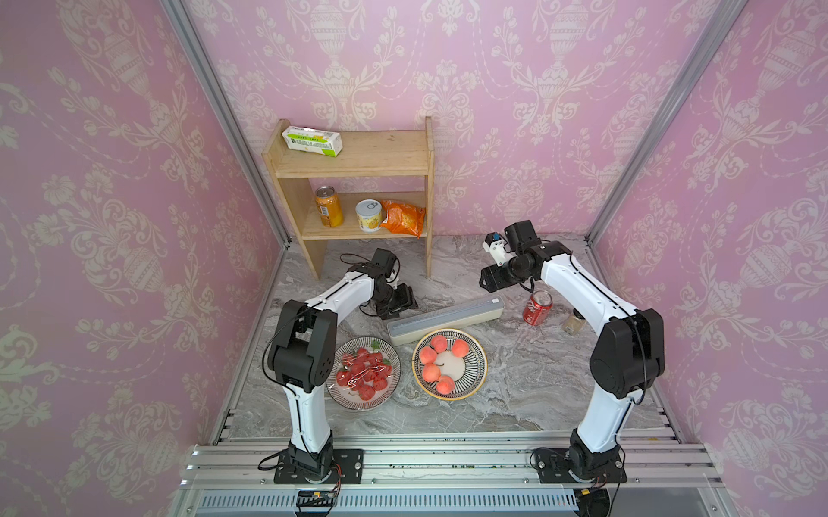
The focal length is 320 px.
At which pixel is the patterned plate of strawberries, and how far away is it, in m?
(369, 373), 0.852 m
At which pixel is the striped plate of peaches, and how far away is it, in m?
(450, 364), 0.906 m
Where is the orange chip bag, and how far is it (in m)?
(399, 219), 0.922 m
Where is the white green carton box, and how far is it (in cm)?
(330, 143), 79.0 cm
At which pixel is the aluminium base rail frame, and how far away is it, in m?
(455, 473), 0.747 m
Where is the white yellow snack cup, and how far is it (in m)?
(369, 211), 0.925 m
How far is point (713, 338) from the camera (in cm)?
75.8
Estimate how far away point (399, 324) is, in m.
0.93
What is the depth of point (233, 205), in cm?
94.5
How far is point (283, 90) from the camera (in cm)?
85.0
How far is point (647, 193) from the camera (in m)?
0.98
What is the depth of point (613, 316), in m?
0.51
